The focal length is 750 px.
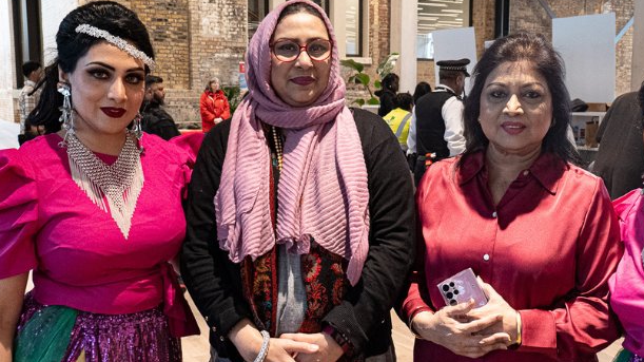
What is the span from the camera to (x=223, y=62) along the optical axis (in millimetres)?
13931

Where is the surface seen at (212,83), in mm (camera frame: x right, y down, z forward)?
(-1690, -1502, 12031)

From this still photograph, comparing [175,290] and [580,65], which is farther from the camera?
[580,65]

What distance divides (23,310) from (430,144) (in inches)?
196

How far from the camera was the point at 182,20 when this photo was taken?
13.7m

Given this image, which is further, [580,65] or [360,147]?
[580,65]

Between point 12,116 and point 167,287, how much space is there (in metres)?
16.1

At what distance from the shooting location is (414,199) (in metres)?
1.74

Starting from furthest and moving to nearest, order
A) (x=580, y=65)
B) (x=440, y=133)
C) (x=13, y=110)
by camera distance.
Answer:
(x=13, y=110)
(x=580, y=65)
(x=440, y=133)

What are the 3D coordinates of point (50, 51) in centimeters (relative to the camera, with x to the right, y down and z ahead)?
(-69, -33, 202)

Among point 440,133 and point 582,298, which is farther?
point 440,133

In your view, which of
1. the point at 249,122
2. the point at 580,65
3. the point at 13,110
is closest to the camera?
the point at 249,122

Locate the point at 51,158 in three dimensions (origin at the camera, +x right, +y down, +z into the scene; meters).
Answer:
(-0.59, -0.05, 1.71)

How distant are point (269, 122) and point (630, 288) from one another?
2.86ft

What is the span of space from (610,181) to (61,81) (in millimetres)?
2706

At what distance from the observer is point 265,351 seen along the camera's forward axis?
1.61 metres

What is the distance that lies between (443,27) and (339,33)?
3.36 meters

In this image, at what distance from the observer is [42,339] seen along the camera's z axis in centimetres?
170

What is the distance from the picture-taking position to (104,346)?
1692 millimetres

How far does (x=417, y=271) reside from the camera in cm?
176

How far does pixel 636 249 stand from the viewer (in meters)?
1.54

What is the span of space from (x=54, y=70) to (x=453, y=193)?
0.97m

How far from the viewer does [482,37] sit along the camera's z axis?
1673 cm
